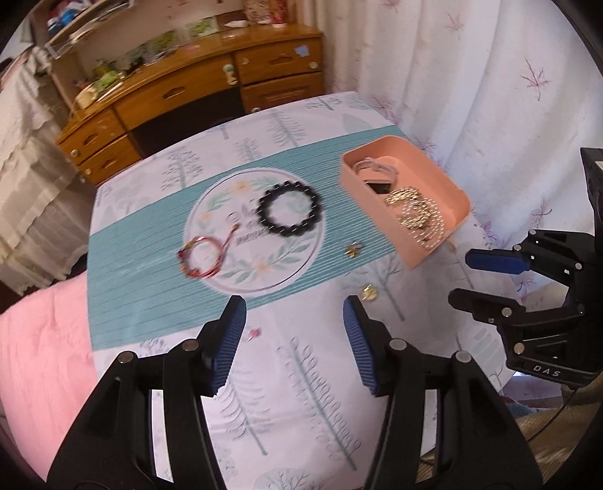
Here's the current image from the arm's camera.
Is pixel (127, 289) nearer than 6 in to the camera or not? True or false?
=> False
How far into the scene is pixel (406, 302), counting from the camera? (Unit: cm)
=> About 25.4 cm
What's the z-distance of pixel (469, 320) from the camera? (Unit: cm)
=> About 23.0 cm
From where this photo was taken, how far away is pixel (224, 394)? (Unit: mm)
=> About 217 mm
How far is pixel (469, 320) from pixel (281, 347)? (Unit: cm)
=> About 24.9 cm
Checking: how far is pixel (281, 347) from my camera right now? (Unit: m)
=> About 0.242 m
